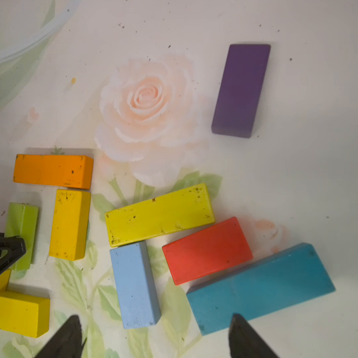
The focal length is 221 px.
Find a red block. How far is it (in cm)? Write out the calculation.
Location: (206, 250)
Edges: (168, 266), (245, 237)
Apparent span = √((245 − 168)² + (266 − 237)²) = 82 px
True span ≈ 5.9 cm
Depth = focal length × true span ÷ apparent span = 221 × 5.9 ÷ 82 = 15.9 cm
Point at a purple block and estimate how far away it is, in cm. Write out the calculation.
Location: (240, 90)
Edges: (220, 84), (261, 93)
Apparent span = √((261 − 220)² + (93 − 84)²) = 42 px
True span ≈ 2.9 cm
Depth = focal length × true span ÷ apparent span = 221 × 2.9 ÷ 42 = 15.3 cm
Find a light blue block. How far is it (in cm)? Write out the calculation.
Location: (134, 284)
Edges: (116, 289), (154, 282)
Apparent span = √((154 − 116)² + (289 − 282)²) = 39 px
True span ≈ 3.2 cm
Depth = focal length × true span ÷ apparent span = 221 × 3.2 ÷ 39 = 18.1 cm
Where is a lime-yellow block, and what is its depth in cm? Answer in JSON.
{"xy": [159, 213], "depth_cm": 17.5}
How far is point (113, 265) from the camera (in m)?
0.185
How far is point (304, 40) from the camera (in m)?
0.162
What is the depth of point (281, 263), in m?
0.145
